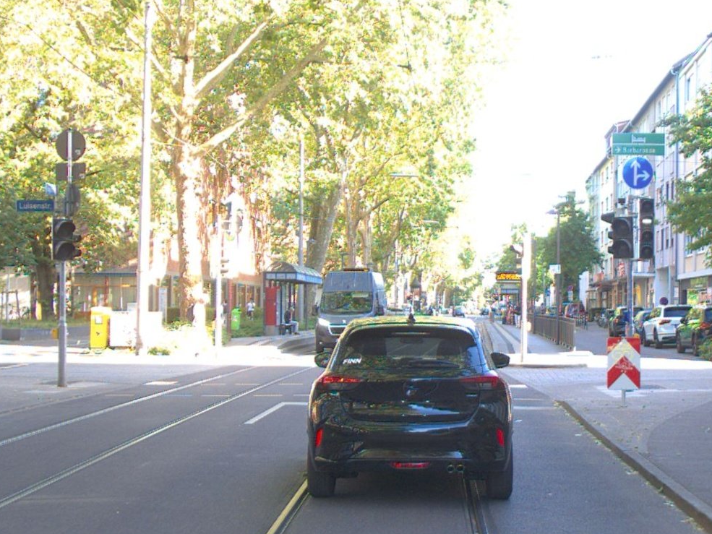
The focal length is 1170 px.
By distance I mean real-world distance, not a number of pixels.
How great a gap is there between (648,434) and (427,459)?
17.9ft

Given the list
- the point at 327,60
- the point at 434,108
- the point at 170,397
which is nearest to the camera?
the point at 170,397

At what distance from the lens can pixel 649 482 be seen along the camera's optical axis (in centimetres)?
1032

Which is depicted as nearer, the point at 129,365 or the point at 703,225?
the point at 129,365

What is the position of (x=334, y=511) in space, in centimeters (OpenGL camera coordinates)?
(-16, -177, -887)

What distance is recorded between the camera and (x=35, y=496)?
9.51 m

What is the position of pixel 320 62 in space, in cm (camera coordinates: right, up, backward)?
(-114, 641, -3893)

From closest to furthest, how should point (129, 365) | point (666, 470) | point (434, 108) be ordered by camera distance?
1. point (666, 470)
2. point (129, 365)
3. point (434, 108)

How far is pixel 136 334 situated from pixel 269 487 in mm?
27184

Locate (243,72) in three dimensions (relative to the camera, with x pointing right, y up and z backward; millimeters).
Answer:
(-4158, 6863, -44121)

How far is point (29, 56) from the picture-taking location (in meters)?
37.8

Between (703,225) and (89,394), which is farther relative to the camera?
(703,225)

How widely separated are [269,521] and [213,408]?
982cm

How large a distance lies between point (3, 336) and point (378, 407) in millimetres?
36779

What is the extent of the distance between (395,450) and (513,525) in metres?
1.16

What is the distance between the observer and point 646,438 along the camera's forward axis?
13120 mm

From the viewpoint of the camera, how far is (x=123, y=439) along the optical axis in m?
13.8

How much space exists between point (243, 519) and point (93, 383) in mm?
16608

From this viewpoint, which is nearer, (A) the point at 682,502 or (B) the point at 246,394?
(A) the point at 682,502

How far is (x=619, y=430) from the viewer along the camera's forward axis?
14033 millimetres

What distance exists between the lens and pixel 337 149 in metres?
64.2

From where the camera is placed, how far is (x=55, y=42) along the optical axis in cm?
3273

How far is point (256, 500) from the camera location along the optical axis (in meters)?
9.35
